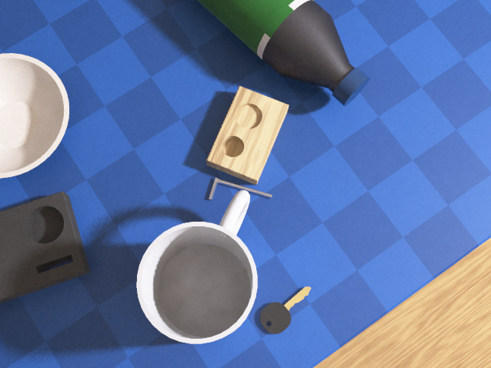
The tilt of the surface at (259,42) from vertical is 22 degrees.
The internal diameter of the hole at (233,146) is 0.018 m.
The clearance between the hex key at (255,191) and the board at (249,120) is 0.004 m.
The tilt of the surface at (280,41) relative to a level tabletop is 43 degrees.
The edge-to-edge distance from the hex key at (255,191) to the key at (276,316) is 0.076 m.
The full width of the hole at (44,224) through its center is 0.030 m.
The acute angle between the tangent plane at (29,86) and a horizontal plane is 37 degrees.
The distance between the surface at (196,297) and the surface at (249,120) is 0.150 m.
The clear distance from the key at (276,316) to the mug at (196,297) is 0.008 m.
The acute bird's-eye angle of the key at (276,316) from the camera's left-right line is 40 degrees.
